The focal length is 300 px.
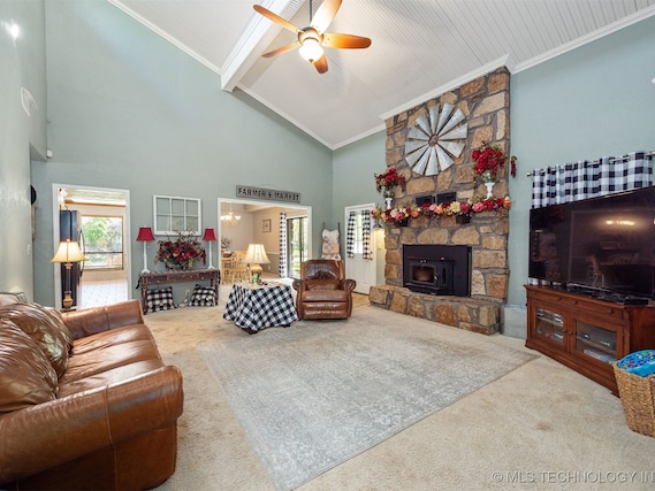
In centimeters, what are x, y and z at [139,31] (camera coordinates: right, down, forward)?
(-312, -358, 504)

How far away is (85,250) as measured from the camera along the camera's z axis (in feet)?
29.5

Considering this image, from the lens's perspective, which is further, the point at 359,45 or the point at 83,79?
the point at 83,79

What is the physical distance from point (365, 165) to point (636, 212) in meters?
4.68

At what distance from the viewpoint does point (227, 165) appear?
591 cm

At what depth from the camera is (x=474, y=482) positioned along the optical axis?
1.46m

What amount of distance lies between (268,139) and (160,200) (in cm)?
250

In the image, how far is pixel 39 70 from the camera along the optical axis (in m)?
3.95

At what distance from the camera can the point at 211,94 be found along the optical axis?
5676 mm

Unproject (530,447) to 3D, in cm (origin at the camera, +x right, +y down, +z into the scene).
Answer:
(116, 116, 168)

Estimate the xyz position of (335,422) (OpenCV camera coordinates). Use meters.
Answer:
(0.06, 1.16, 1.94)

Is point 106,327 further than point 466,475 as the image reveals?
Yes

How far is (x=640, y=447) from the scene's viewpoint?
1.68 metres

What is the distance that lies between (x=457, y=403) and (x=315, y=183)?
5778mm

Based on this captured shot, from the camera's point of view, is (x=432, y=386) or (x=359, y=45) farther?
(x=359, y=45)

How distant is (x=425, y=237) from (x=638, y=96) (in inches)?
110

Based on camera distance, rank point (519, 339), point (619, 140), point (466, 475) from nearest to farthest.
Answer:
1. point (466, 475)
2. point (619, 140)
3. point (519, 339)

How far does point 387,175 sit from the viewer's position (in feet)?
17.3

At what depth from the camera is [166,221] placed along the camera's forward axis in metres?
5.36

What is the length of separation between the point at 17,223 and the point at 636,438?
207 inches

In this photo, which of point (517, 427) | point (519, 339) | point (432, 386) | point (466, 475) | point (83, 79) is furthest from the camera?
point (83, 79)

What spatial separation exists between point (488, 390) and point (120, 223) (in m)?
10.8

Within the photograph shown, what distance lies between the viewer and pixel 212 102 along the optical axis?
5.69 meters
